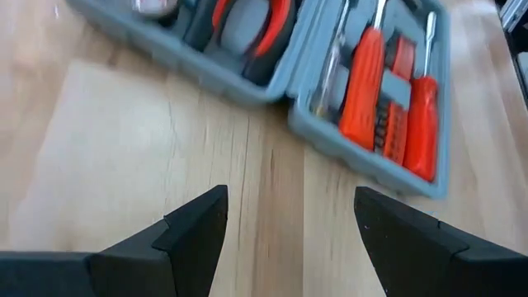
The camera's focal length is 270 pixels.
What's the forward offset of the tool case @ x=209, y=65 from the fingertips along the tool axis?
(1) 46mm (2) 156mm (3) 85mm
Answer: (1)
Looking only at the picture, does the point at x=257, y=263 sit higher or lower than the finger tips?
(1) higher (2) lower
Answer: (2)
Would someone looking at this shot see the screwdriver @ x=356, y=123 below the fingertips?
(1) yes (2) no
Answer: (2)
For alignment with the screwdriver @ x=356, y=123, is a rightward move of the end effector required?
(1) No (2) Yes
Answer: (2)
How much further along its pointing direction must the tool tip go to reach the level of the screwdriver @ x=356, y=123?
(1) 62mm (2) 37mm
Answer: (1)
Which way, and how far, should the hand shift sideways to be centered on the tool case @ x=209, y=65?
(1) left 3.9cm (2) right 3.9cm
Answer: (1)
